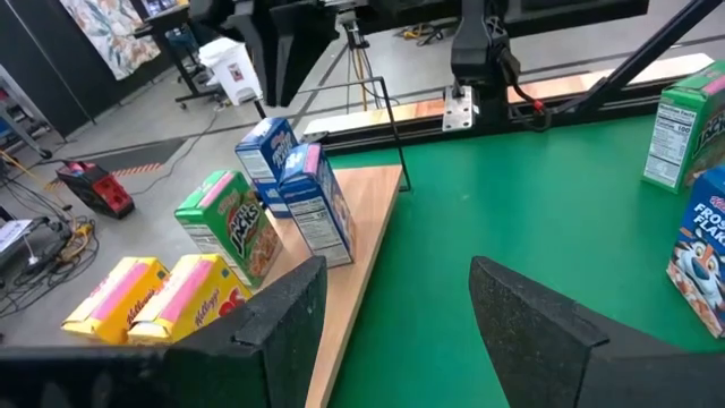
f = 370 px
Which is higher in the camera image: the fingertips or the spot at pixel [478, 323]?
The fingertips are higher in the camera image.
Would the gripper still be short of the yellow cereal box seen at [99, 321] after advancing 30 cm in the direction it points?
no
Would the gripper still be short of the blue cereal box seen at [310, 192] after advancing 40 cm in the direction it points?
no
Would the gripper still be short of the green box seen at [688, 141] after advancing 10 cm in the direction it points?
yes
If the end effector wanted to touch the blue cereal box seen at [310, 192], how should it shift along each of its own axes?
In the end effector's own frame, reaching the blue cereal box seen at [310, 192] takes a move of 6.4 cm left, 5.1 cm down and 24.1 cm forward.
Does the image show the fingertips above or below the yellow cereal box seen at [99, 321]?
The fingertips appear above the yellow cereal box seen at [99, 321] in the image.
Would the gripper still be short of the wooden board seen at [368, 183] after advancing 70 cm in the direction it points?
no
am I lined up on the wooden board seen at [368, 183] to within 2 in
no
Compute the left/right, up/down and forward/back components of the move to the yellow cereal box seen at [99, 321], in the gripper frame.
The gripper should go 20.9 cm left, 11.7 cm down and 12.8 cm forward.
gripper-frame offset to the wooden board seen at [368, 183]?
Measured from the fingertips in the end effector's frame, the wooden board seen at [368, 183] lies 0.8 cm left, 9.3 cm down and 41.6 cm forward.
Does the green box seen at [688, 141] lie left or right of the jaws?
Going by the photo, right.
